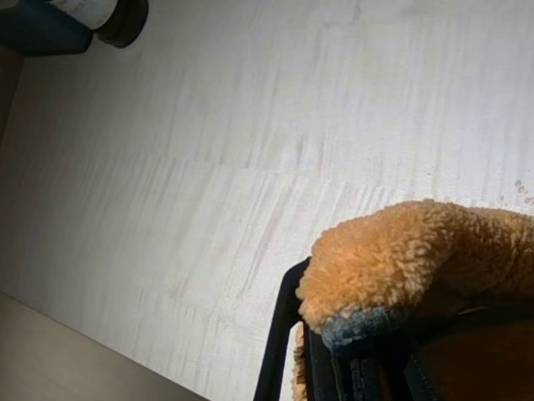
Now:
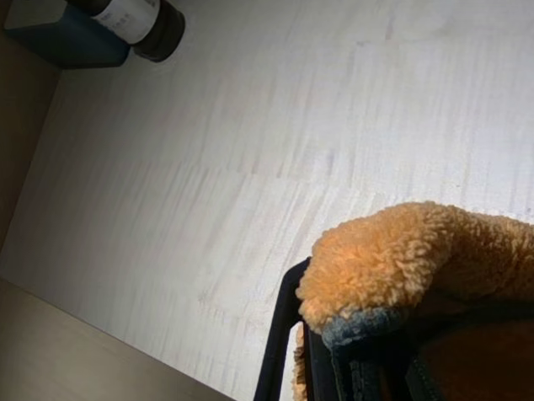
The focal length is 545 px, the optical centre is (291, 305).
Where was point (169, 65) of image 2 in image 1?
[133, 51]
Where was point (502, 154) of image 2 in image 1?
[474, 140]
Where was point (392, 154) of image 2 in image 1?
[361, 142]
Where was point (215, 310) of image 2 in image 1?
[185, 307]
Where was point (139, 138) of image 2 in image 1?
[105, 129]
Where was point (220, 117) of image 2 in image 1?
[186, 105]
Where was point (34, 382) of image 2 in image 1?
[21, 375]
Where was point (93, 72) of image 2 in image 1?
[57, 59]
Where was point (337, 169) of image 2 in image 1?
[306, 158]
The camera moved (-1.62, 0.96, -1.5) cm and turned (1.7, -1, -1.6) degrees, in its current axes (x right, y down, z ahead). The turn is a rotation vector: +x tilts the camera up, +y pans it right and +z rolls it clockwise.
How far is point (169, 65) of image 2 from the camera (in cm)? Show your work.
Same point in image 1: (133, 51)
Lens distortion: small
Corrected for the turn = (133, 51) rotated by (-1.7, 1, 1.6) degrees = (152, 67)
Shift in x = 152 - 169 = -17 px
Pixels from centre = 152 - 291 = -139 px
Depth = (focal length · move right - pixels from centre · move ahead) / shift = (545 · (-1.62) - (-139) · (-1.5)) / (-17) = (-882.9 - 208.5) / (-17) = -1091.4 / (-17) = 64.2 cm
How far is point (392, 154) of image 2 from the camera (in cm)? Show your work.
Same point in image 1: (361, 142)
Lens distortion: small
Corrected for the turn = (361, 142) rotated by (-1.7, 1, 1.6) degrees = (374, 161)
Shift in x = 374 - 392 = -18 px
Pixels from centre = 374 - 291 = 83 px
Depth = (focal length · move right - pixels from centre · move ahead) / shift = (545 · (-1.62) - 83 · (-1.5)) / (-18) = (-882.9 - (-124.5)) / (-18) = -758.4 / (-18) = 42.1 cm
